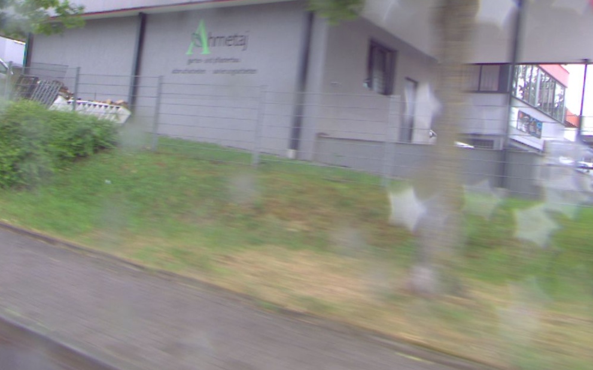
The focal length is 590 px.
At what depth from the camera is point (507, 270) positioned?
283 inches

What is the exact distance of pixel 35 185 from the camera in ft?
34.8

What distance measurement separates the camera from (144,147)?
12405mm

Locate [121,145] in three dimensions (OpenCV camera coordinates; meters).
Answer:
(-3.69, -0.81, 12.26)

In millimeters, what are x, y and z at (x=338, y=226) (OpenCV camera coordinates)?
(584, 563, 8374)

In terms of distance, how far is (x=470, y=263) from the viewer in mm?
7408

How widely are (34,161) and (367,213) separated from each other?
6.32 meters

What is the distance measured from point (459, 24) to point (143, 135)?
32.5ft

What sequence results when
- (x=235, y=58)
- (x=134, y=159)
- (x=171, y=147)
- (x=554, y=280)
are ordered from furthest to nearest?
1. (x=235, y=58)
2. (x=171, y=147)
3. (x=134, y=159)
4. (x=554, y=280)

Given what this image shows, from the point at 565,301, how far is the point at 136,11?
13451 millimetres

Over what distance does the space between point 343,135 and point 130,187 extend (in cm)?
568

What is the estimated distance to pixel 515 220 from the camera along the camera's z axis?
8.14 meters

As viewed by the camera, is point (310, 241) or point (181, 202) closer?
point (310, 241)

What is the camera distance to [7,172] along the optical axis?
34.2 feet

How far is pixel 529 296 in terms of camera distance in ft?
21.0

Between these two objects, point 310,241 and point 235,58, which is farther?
point 235,58

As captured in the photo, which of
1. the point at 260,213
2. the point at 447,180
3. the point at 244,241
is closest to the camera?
the point at 447,180

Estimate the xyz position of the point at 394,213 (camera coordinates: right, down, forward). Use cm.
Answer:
(138, 38, 854)

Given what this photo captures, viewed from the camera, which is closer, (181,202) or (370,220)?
(370,220)

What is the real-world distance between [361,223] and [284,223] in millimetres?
1117

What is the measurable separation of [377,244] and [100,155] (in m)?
6.27

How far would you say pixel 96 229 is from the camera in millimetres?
8104

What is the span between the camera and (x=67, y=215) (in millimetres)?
8896
